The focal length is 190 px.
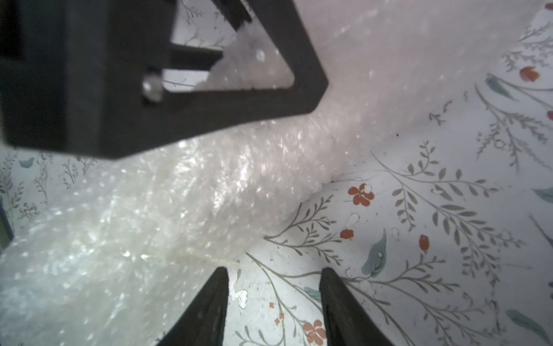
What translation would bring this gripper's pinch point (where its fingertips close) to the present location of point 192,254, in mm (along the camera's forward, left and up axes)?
(6, 43, 10)

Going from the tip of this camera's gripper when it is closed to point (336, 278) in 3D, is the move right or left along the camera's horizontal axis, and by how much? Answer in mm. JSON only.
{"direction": "right", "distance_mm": 27}

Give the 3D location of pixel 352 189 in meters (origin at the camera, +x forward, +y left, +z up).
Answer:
(0.149, -0.060, -0.014)

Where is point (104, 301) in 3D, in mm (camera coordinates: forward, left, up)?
(96, 85, -61)

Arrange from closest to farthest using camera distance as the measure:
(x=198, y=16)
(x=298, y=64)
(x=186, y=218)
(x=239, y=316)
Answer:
1. (x=298, y=64)
2. (x=186, y=218)
3. (x=239, y=316)
4. (x=198, y=16)

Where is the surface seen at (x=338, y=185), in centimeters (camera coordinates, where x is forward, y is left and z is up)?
(15.2, -5.0, -1.1)

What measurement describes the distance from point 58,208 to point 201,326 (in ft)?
0.299

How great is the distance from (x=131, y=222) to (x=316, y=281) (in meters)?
0.123

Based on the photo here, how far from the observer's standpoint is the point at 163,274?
0.100 m

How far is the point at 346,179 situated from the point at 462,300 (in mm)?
97

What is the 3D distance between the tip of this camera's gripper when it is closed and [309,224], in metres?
0.063

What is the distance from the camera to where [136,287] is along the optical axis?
0.322 feet

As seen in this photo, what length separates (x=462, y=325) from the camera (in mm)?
118

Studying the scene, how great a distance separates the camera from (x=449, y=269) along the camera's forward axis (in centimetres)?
12.5

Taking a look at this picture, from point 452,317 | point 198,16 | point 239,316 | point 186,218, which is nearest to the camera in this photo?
point 186,218

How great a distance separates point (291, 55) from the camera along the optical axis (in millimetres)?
67

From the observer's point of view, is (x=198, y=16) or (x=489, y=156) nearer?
(x=489, y=156)

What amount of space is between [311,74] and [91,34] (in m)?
0.063

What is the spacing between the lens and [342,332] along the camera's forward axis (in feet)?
0.228

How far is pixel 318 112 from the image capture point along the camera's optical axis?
90mm

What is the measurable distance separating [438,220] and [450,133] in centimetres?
6.0

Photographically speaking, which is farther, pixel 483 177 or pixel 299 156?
pixel 483 177

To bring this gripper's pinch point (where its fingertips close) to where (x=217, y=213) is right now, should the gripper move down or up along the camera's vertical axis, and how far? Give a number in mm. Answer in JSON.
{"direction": "up", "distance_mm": 31}

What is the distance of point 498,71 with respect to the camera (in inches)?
5.59

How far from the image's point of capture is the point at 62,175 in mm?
227

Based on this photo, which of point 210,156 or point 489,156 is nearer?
point 210,156
